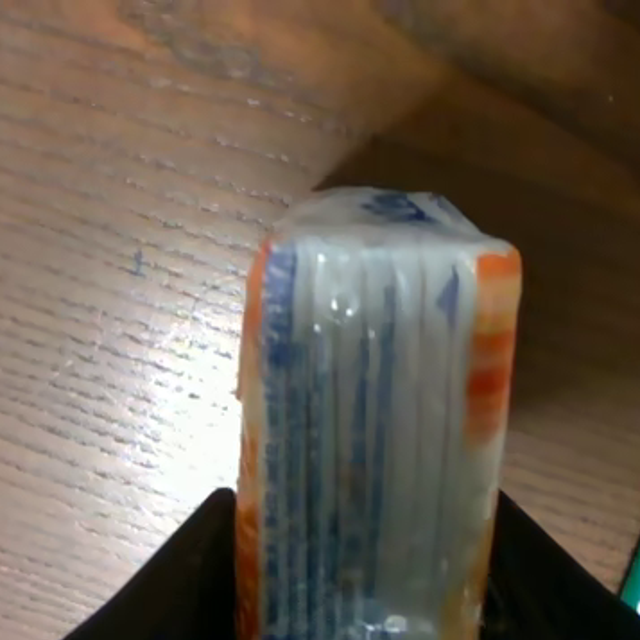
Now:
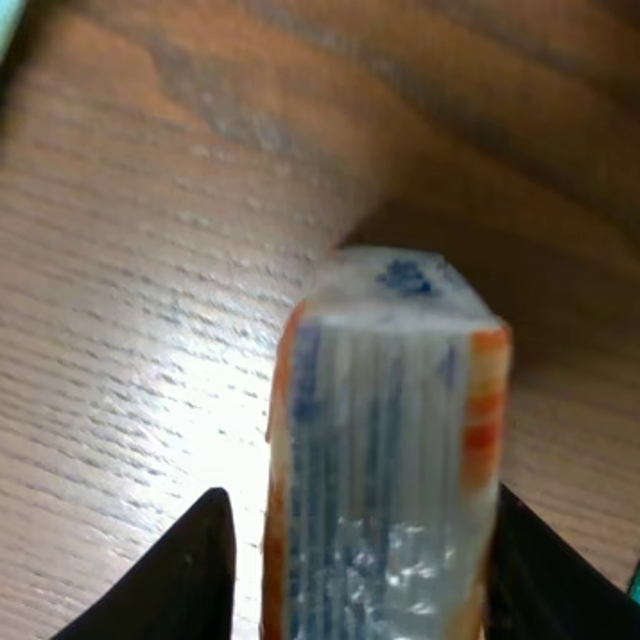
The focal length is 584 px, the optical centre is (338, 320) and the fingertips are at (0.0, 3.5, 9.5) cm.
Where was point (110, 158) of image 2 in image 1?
[62, 91]
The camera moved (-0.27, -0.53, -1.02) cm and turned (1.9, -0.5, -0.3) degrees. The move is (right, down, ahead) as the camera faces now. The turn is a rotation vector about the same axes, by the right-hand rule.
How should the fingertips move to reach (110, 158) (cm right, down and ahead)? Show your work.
Same point in image 1: (62, 91)
Lens distortion: small
Without the rotation = (62, 91) rotated by (-1.9, 0.5, 0.3) degrees = (73, 113)
Shift in y = 113 - 158 = -45 px
Pixels from centre = 113 - 320 = -207 px
Depth = (focal length * move down - pixels from centre * move ahead) / shift = (584 * (-0.53) - (-207) * (-1.02)) / (-45) = (-309.52 - 211.14) / (-45) = -520.66 / (-45) = 11.6 cm
Right of the camera = (x - centre x) * depth / focal length = (110 - 338) * 11.6 / 584 = -4.5 cm
Down from the camera = (y - centre y) * depth / focal length = (158 - 320) * 11.6 / 584 = -3.2 cm
Offset = (right, down, depth) - fingertips = (-4.5, -3.2, 11.6) - (0.0, 3.5, 9.5) = (-4.5, -6.7, 2.1) cm
Between the fingers? no
